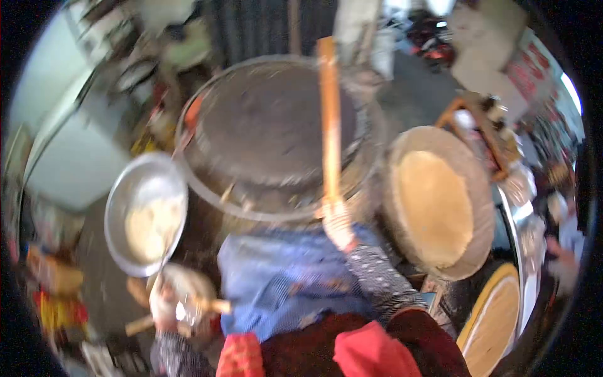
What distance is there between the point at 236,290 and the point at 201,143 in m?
0.478

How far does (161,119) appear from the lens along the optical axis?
0.994 m

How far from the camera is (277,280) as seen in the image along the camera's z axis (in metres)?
0.495

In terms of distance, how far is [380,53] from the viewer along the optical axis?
1234mm

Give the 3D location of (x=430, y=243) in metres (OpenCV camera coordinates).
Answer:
(0.503, 0.212, 0.572)

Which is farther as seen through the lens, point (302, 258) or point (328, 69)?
point (302, 258)

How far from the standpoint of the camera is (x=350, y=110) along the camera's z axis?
0.709 meters

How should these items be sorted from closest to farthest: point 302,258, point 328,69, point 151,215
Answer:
point 328,69 < point 302,258 < point 151,215

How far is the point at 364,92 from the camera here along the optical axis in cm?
117.5

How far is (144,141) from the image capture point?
3.137 feet

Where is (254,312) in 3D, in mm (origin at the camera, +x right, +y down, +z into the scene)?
(-105, 324, 415)

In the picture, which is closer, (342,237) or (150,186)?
(342,237)

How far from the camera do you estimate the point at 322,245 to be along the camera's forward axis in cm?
62.3

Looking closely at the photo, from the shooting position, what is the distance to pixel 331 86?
0.424m

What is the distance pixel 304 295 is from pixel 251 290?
0.466ft

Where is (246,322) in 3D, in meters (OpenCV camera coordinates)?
(-0.127, 0.354, 0.403)

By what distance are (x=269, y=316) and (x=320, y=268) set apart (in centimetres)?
21.7

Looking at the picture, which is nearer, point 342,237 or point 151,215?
point 342,237

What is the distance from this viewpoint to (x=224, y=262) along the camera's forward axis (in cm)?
54.3

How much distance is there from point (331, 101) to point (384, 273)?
416 mm

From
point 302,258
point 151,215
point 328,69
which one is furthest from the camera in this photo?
point 151,215

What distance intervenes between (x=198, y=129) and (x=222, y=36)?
36.58 inches

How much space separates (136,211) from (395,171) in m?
1.143
